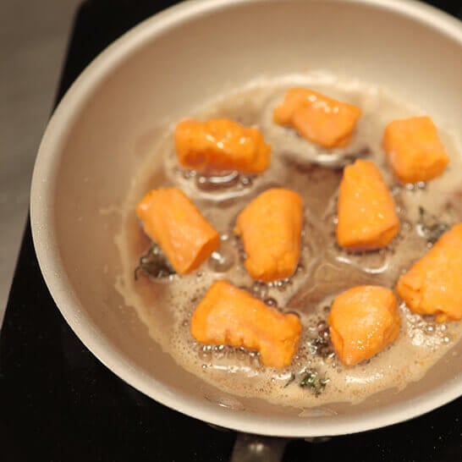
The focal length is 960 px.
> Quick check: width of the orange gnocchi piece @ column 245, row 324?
Around 23 mm.
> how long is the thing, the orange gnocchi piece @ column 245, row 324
Around 48 mm.
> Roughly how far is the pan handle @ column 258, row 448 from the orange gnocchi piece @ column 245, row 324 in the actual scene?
Around 65 mm.
